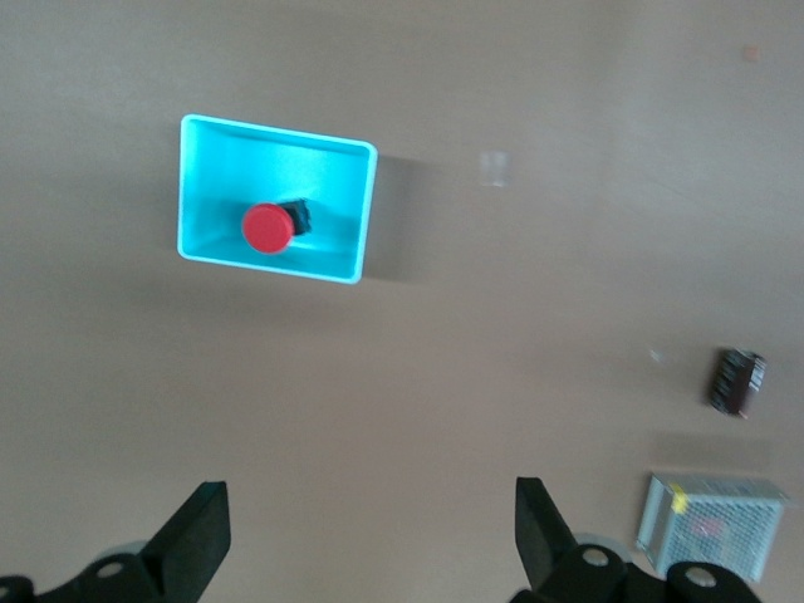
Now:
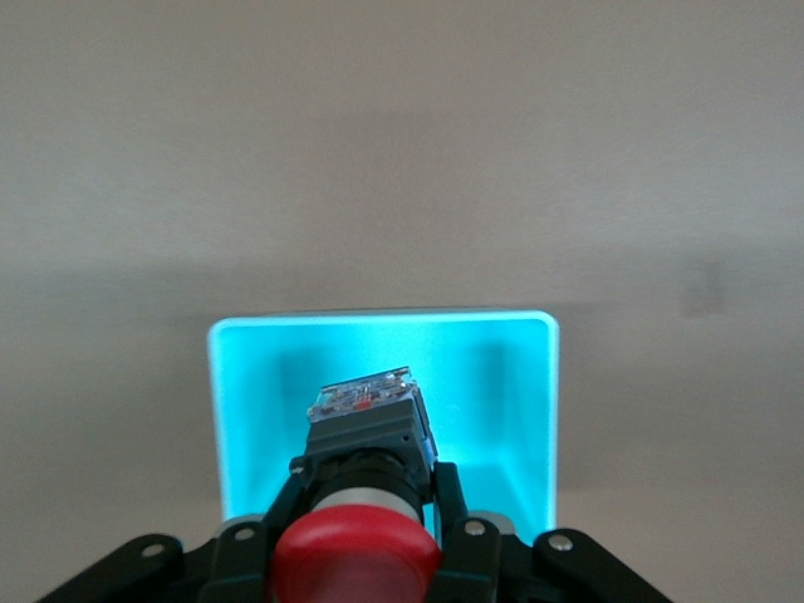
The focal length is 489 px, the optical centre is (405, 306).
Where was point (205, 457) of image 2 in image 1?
[169, 216]
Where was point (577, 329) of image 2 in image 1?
[411, 171]
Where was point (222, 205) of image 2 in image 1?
[198, 49]
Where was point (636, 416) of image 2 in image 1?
[441, 234]
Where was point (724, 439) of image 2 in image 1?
[493, 258]
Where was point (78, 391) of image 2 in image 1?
[91, 158]
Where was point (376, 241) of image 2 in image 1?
[293, 91]
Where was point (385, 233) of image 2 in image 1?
[299, 86]
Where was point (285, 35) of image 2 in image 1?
out of view
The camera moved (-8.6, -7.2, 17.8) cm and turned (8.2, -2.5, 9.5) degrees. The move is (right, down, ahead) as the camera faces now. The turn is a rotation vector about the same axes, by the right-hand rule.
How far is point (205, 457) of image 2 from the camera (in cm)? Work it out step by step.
Same point in image 1: (169, 216)
Lens distortion: small
With the camera's turn undone = (169, 216) rotated by (-8.2, 2.5, -9.5) degrees = (191, 325)
Disparity in y = 325 − 457 = -132 px
Pixels from centre = 325 − 306 = 19 px
Depth = (focal length × move down − pixels from centre × move ahead) ÷ disparity = (489 × (-7.2) − 19 × 17.8) ÷ (-132) = (-3520.8 − 338.2) ÷ (-132) = -3859 ÷ (-132) = 29.2 cm
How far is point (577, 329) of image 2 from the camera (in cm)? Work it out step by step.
Same point in image 1: (411, 171)
Lens distortion: small
With the camera's turn undone = (411, 171) rotated by (-8.2, 2.5, -9.5) degrees = (416, 243)
Disparity in x = 416 − 577 = -161 px
Pixels from centre = 416 − 405 = 11 px
Depth = (focal length × move right − pixels from centre × move ahead) ÷ disparity = (489 × (-8.6) − 11 × 17.8) ÷ (-161) = (-4205.4 − 195.8) ÷ (-161) = -4401.2 ÷ (-161) = 27.3 cm
